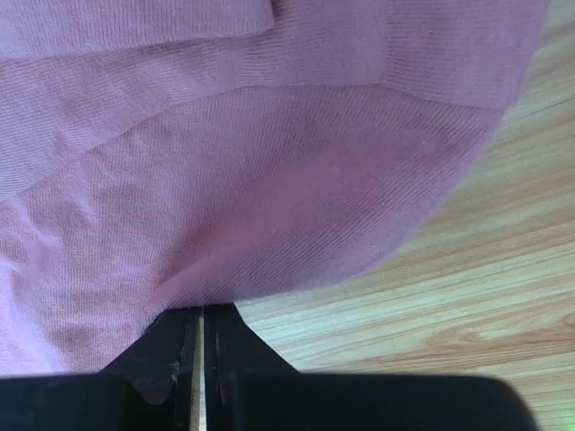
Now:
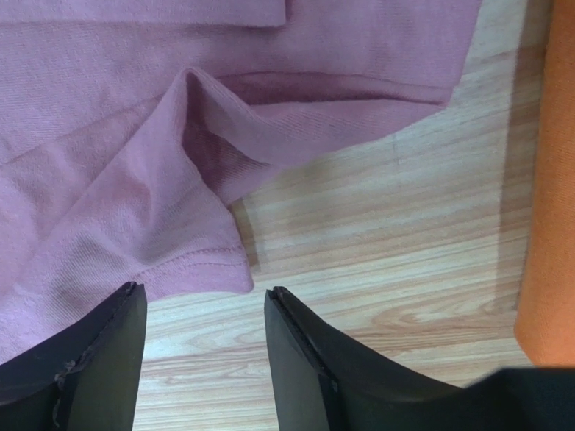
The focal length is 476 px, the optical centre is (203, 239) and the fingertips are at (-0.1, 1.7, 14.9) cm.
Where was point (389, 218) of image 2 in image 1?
[438, 235]
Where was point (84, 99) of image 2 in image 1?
[37, 149]
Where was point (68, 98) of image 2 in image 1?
[17, 151]
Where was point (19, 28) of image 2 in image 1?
out of view
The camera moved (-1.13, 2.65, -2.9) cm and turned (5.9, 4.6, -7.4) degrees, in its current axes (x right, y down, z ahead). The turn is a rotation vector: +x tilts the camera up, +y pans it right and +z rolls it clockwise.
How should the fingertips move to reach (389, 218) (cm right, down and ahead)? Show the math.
Same point in image 1: (438, 235)
Lens distortion: small
With the camera's turn undone = (438, 235) rotated by (-5.9, -4.6, 7.4) degrees = (389, 310)
Disparity in y = 310 - 218 = 92 px
Pixels from centre = 310 - 239 = 71 px
Depth = (focal length * move down - pixels from centre * move ahead) / disparity = (476 * 2.65 - 71 * (-2.9)) / 92 = (1261.4 - (-205.9)) / 92 = 1467.3 / 92 = 15.9 cm
Right of the camera = (x - centre x) * depth / focal length = (389 - 203) * 15.9 / 476 = 6.2 cm
Down from the camera = (y - centre y) * depth / focal length = (218 - 239) * 15.9 / 476 = -0.7 cm
From the fingertips = (right, down, depth) - fingertips = (6.2, -0.7, 15.9) - (-0.1, 1.7, 14.9) = (6.3, -2.4, 1.0) cm
Would the fingertips close on that exact spot? no
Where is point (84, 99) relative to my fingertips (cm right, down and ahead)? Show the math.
Same point in image 1: (37, 149)
Lens distortion: small
With the camera's turn undone = (37, 149) rotated by (-5.9, -4.6, 7.4) degrees = (6, 174)
Disparity in x = 6 - 84 = -78 px
Pixels from centre = 6 - 203 = -197 px
Depth = (focal length * move right - pixels from centre * move ahead) / disparity = (476 * (-1.13) - (-197) * (-2.9)) / (-78) = (-537.88 - 571.3) / (-78) = -1109.18 / (-78) = 14.2 cm
Right of the camera = (x - centre x) * depth / focal length = (84 - 203) * 14.2 / 476 = -3.5 cm
Down from the camera = (y - centre y) * depth / focal length = (99 - 239) * 14.2 / 476 = -4.2 cm
From the fingertips = (right, down, depth) - fingertips = (-3.5, -4.2, 14.2) - (-0.1, 1.7, 14.9) = (-3.4, -5.9, -0.7) cm
Would the fingertips close on that exact spot? no
